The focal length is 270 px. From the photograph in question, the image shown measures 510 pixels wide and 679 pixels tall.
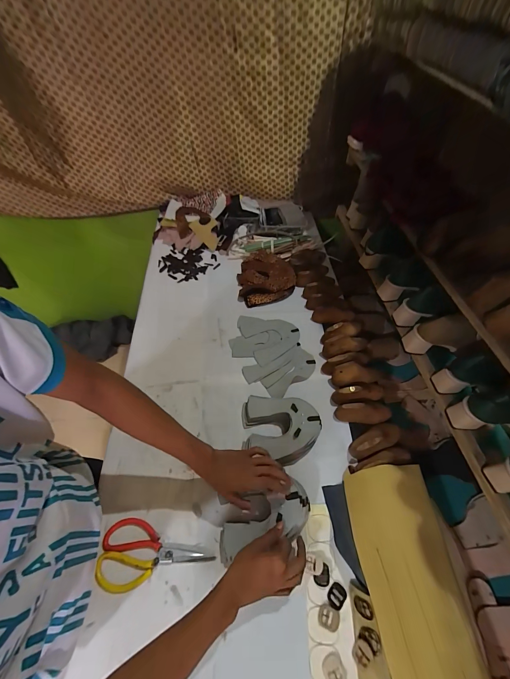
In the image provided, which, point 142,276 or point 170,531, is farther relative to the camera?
point 142,276

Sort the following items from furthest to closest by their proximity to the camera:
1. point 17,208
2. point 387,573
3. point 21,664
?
point 17,208 → point 387,573 → point 21,664

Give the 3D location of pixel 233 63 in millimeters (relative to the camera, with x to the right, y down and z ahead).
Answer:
(-70, -923, 906)

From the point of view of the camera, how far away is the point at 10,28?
79.8cm

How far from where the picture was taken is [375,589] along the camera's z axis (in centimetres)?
46.2

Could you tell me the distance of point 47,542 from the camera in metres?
0.315

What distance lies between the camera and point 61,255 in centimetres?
163.7

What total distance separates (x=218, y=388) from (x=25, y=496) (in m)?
0.471

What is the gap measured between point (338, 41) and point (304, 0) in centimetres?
14.3

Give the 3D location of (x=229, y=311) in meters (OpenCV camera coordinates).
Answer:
(-0.083, -0.092, 0.902)

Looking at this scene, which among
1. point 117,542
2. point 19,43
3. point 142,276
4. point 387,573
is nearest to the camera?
point 387,573

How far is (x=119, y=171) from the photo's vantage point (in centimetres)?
110.7

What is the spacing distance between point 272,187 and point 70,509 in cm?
127.9

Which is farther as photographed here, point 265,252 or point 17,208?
point 17,208

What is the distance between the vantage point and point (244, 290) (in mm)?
944

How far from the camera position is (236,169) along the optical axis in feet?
3.710

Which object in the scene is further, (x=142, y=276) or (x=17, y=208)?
(x=142, y=276)

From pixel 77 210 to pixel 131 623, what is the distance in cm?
144.0

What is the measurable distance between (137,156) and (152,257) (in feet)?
1.323

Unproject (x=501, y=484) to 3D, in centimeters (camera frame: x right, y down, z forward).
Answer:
(44.9, 26.4, 49.5)

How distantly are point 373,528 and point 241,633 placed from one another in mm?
289

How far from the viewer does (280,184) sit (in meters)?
1.199

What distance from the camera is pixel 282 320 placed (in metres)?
0.876
